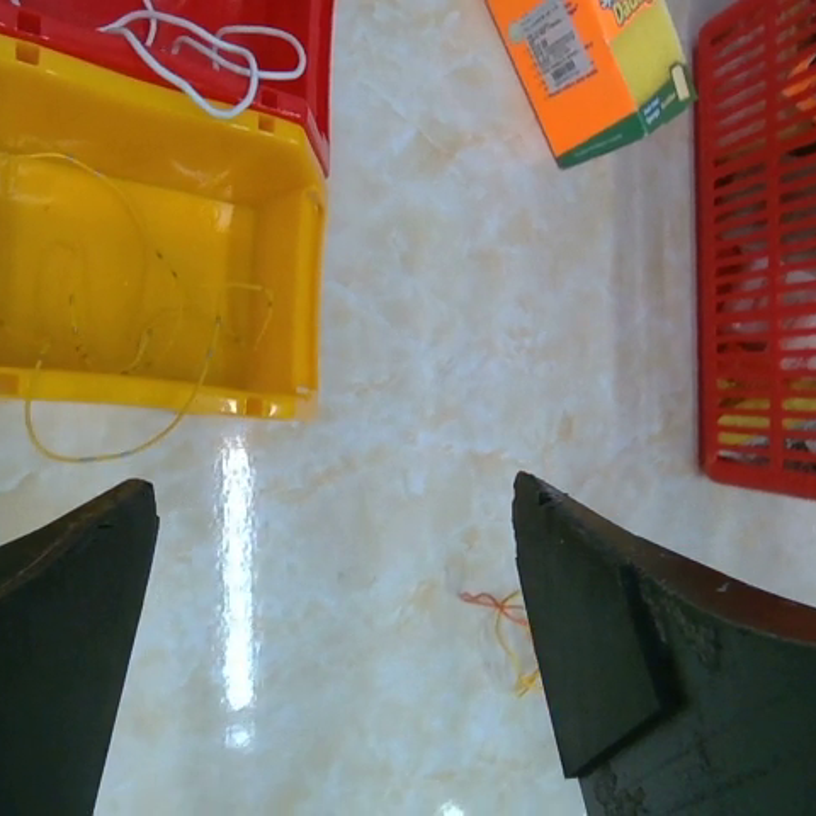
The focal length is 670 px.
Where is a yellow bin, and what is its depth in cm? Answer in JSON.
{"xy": [107, 245], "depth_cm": 30.6}
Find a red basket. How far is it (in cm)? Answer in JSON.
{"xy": [777, 60], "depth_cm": 48.5}
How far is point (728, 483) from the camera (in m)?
0.516
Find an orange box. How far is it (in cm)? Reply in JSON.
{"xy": [599, 63], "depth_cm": 40.2}
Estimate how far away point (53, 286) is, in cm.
29.4
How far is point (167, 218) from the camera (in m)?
0.320
